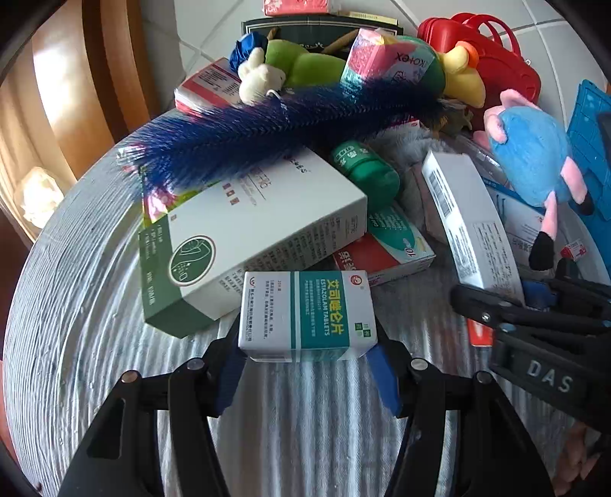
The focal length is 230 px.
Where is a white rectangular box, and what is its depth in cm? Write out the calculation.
Position in the image: (306, 314)
Endpoints: (240, 317), (374, 315)
Size in pixels = sqrt((374 - 240)^2 + (317 - 315)^2) = 134 px
Real size: about 5.8 cm
Depth = focal length * real size / size in pixels = 230 * 5.8 / 134 = 10.0 cm
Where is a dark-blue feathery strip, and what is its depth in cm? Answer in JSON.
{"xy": [183, 150], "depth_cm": 13.1}
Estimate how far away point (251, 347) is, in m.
0.090
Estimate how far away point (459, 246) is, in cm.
12.4
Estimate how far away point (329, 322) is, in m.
0.095
